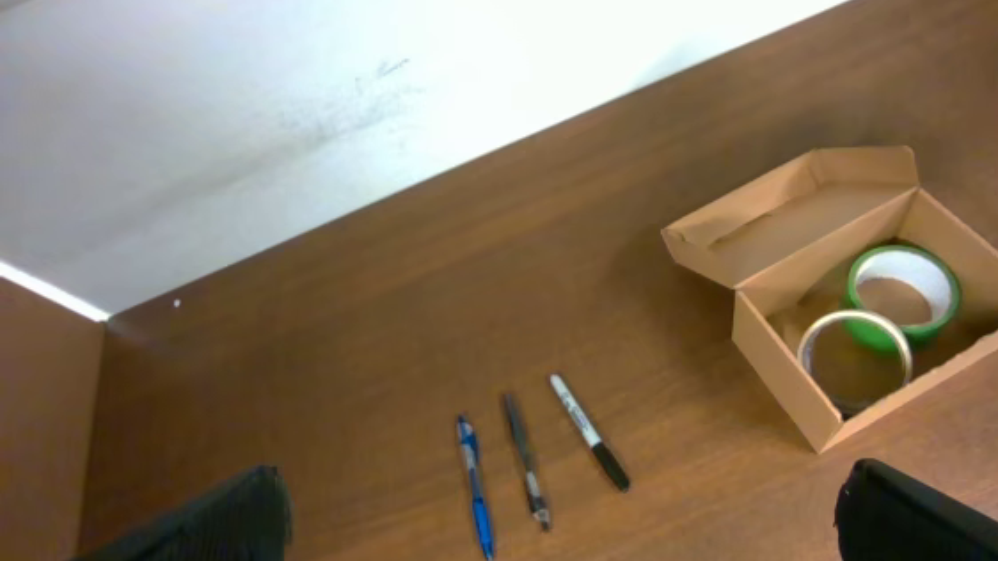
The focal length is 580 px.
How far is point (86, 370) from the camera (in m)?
0.715
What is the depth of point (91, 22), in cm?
51.0
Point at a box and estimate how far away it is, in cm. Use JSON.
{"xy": [842, 201], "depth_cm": 54.7}
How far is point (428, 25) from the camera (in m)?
0.615
